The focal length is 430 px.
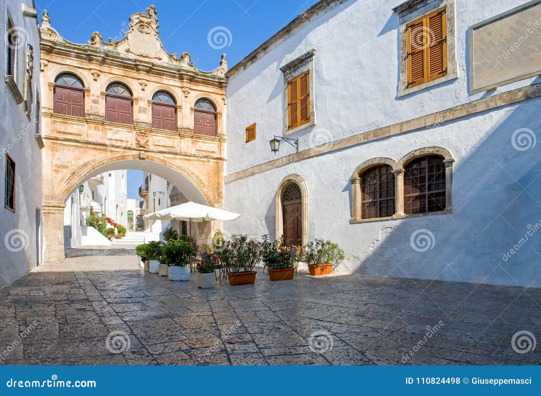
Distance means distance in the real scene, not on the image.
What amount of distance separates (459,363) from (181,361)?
7.29 ft

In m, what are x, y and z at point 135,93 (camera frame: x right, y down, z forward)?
(-4.79, -3.71, 15.09)

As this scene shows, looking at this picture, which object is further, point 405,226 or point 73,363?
point 405,226

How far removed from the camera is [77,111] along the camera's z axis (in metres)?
14.2

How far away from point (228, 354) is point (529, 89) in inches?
273

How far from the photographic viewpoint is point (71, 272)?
10484 mm

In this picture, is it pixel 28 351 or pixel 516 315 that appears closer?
pixel 28 351

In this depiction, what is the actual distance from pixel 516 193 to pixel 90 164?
12316 millimetres

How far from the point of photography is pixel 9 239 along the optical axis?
26.8 ft

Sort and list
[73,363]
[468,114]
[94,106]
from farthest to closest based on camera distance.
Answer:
1. [94,106]
2. [468,114]
3. [73,363]

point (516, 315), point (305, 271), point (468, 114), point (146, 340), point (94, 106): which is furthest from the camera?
point (94, 106)

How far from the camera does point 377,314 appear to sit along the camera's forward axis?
5348 millimetres

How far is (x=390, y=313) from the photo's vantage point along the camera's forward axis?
5.41 meters

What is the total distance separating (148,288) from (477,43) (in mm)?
7832

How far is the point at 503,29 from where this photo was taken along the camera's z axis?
785 centimetres

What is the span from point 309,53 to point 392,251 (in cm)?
621

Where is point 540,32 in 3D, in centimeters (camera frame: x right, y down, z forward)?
(467, -287, 738)

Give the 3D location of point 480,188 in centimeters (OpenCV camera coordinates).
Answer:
(393, -18, 798)

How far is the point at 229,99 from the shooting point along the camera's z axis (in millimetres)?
16531

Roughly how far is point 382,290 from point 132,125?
35.6ft

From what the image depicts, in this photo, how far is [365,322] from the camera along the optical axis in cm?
489

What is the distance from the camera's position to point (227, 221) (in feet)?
53.3

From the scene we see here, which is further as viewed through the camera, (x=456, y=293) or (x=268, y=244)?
(x=268, y=244)
